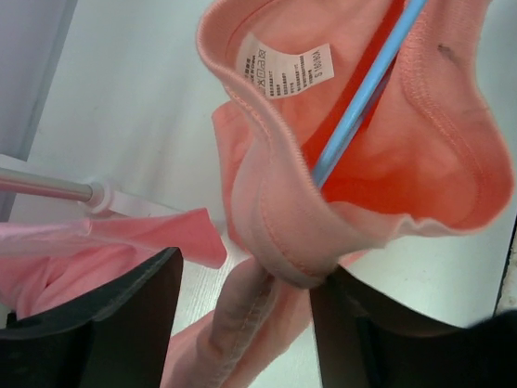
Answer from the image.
Which way is the pink garment at (423, 170) from the fingertips, left or right, and how far?
A) 9.2 centimetres left B) 9.2 centimetres right
B) 9.2 centimetres right
How far does the pink garment at (423, 170) lie from the point of view of this shot?
A) 36.1 centimetres B) 18.7 centimetres
B) 18.7 centimetres
